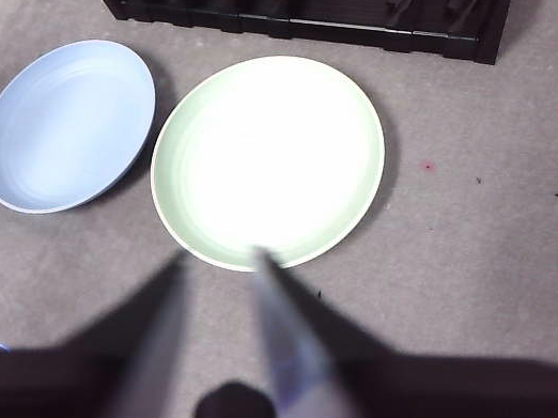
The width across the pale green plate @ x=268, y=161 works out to 20.3 cm.
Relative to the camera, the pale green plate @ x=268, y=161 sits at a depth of 42.7 cm.
